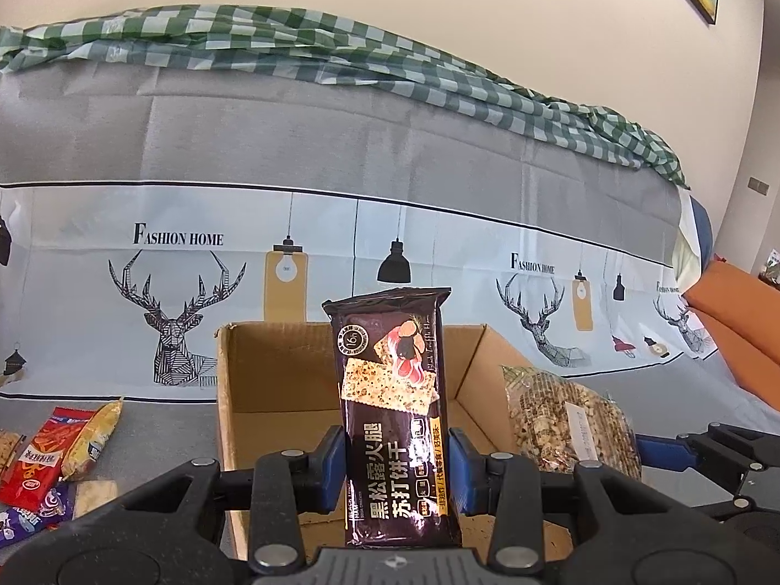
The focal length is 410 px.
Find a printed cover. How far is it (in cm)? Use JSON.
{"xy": [190, 279], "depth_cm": 49.9}
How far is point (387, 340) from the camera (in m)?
0.15
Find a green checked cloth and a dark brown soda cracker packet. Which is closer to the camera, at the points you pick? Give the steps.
Green checked cloth: pixel (355, 42), depth: about 52.1 cm
Dark brown soda cracker packet: pixel (391, 411), depth: about 14.8 cm
Compare the depths: 14.8 < 52.1
Closer: dark brown soda cracker packet
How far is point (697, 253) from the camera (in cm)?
108.6
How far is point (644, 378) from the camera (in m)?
0.74
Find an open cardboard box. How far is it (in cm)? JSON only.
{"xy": [256, 389], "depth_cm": 37.1}
